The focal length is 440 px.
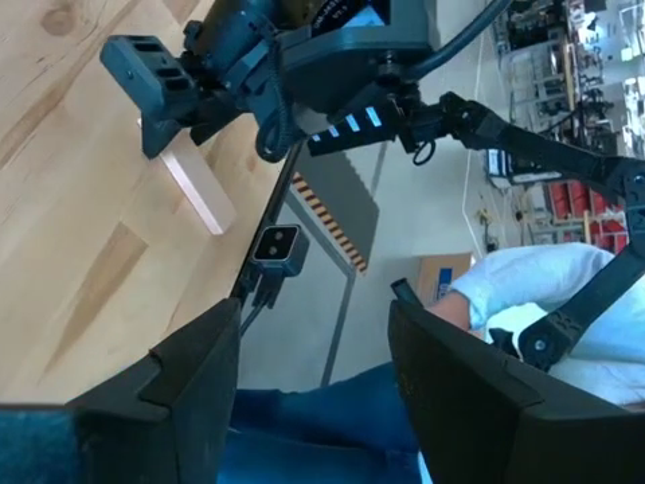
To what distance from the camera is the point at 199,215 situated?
0.39 metres

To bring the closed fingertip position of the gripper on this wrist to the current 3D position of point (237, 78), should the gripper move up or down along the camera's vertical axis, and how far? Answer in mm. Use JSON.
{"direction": "up", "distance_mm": 130}

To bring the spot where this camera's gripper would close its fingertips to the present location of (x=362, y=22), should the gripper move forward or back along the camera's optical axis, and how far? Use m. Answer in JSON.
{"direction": "forward", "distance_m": 0.103}

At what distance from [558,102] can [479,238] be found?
1465 millimetres

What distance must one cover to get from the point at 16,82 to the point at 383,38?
233mm

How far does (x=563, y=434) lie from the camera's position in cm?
5.4

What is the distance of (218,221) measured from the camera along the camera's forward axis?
39.4 centimetres

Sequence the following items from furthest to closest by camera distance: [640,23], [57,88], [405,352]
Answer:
[640,23] > [57,88] > [405,352]

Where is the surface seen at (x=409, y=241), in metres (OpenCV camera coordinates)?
(0.603, -0.004, 3.162)

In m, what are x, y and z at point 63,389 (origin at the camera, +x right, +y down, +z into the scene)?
(-0.173, 0.098, 0.273)

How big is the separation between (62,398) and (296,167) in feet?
1.16

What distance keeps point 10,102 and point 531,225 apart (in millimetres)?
5821

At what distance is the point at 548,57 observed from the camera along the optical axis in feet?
14.10

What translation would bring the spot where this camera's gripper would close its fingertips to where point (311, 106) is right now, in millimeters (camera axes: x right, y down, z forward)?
(-7, -99, 147)

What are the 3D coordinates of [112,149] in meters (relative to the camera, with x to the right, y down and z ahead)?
(-0.161, -0.070, 0.319)

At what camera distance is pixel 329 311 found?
2.17 m

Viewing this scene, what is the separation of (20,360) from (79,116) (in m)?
0.17

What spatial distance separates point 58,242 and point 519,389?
0.30 m

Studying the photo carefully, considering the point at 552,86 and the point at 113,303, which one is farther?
the point at 552,86

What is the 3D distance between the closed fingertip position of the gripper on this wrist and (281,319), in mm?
1758

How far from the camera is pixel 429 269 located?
324.6 cm

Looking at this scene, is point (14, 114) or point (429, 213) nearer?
point (14, 114)

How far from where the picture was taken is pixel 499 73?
183.24 inches

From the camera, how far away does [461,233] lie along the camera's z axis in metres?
4.28

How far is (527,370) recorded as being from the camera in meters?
0.07

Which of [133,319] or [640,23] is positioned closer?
[133,319]

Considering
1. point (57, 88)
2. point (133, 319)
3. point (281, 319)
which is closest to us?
point (57, 88)
